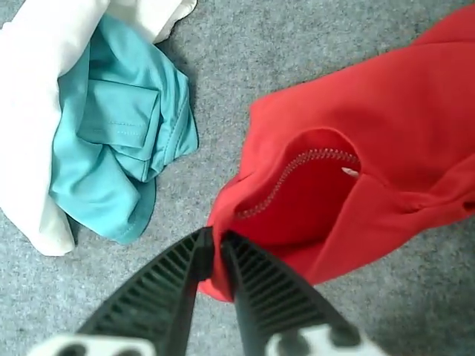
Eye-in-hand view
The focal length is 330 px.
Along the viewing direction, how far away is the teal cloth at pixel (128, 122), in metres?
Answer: 0.244 m
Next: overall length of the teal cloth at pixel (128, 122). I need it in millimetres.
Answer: 140 mm
